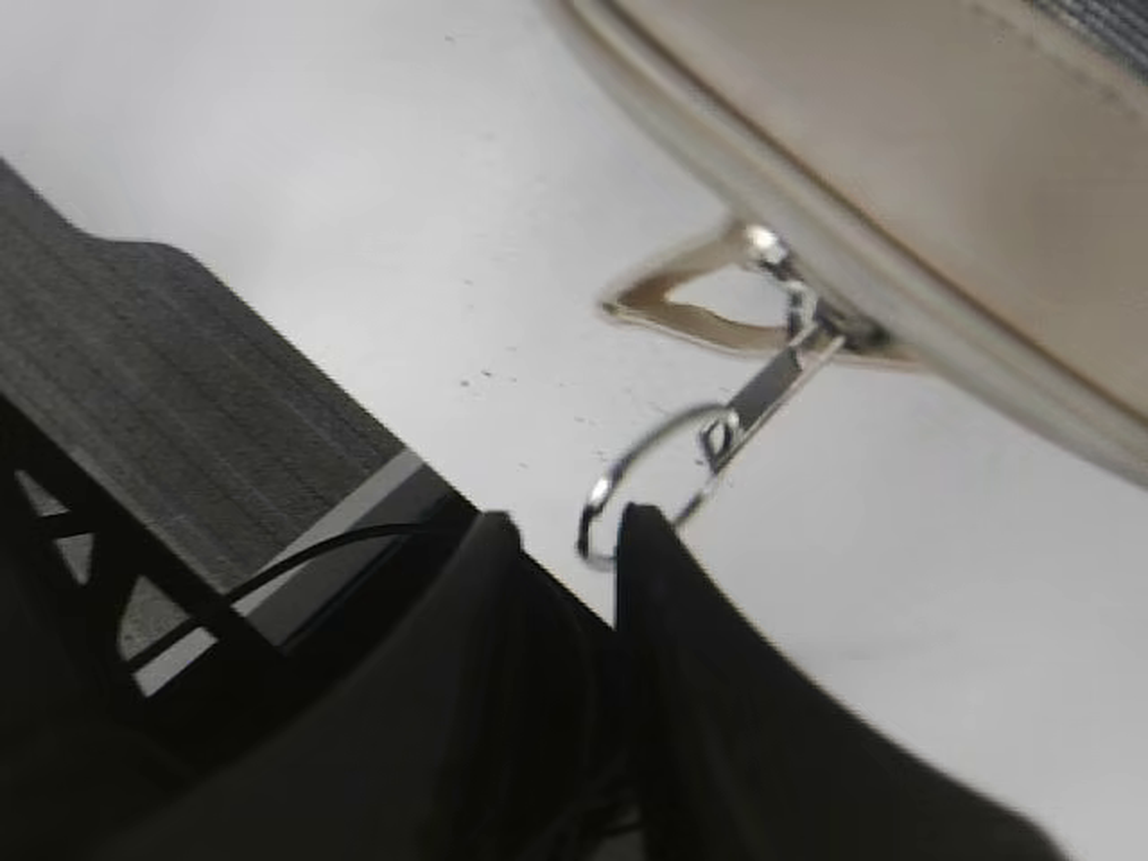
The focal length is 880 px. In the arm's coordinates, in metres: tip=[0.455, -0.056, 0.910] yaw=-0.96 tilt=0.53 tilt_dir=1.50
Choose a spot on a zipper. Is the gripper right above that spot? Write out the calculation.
Zipper: pixel (797, 343)
Spot straight below the gripper: (763, 439)
Offset right in the image ≈ 0.008 m
Offset up in the image ≈ 0.027 m
Image right, in the arm's axes = (cos(yaw), sin(yaw)) = (cos(-0.96), sin(-0.96)) = (0.574, -0.819)
Image up, in the arm's axes = (-sin(yaw), cos(yaw)) = (0.819, 0.574)
Move = offset right * image right + offset up * image up = 0.008 * (0.574, -0.819) + 0.027 * (0.819, 0.574) = (0.027, 0.009) m
Target = tip + move = (0.455, -0.056) + (0.027, 0.009) = (0.482, -0.047) m
Distance to move = sqrt(0.027^2 + 0.009^2) = 0.028 m
Lined up (within 0.02 m)? 0.028 >= 0.02, so no
